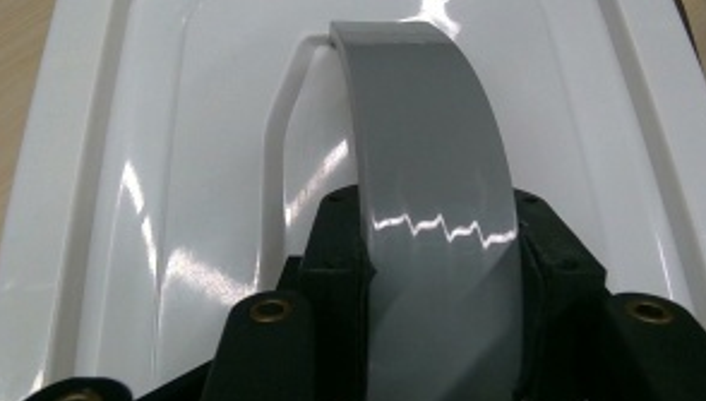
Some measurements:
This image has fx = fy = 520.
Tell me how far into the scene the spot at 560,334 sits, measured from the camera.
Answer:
7.2 cm
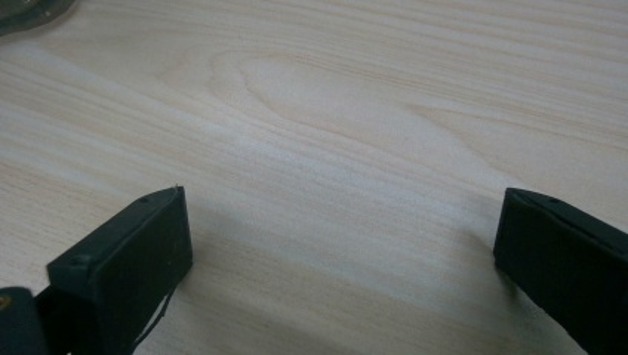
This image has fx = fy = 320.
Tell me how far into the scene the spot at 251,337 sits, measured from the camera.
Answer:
8.8 cm
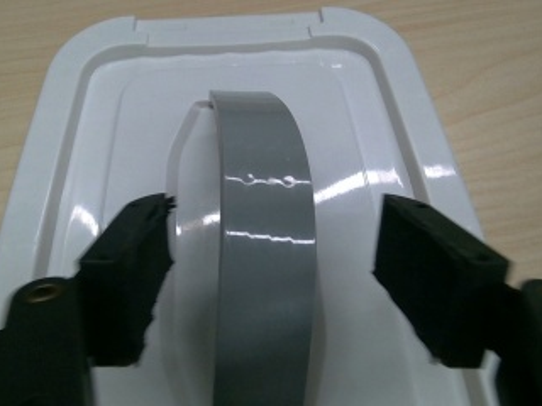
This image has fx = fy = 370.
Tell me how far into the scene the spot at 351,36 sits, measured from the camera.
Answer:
18.4 cm
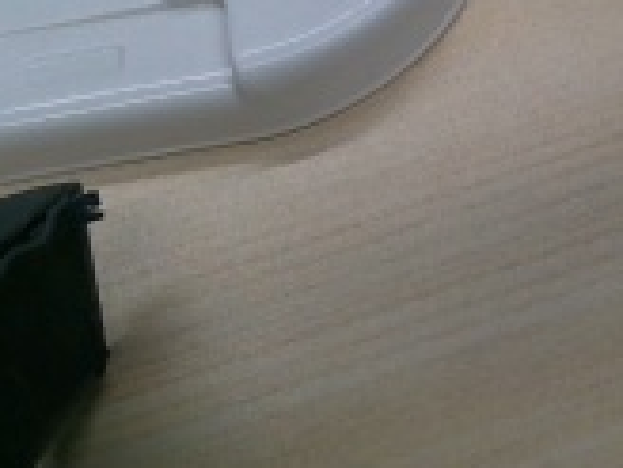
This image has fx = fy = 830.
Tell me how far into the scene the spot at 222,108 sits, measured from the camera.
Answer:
10.9 cm
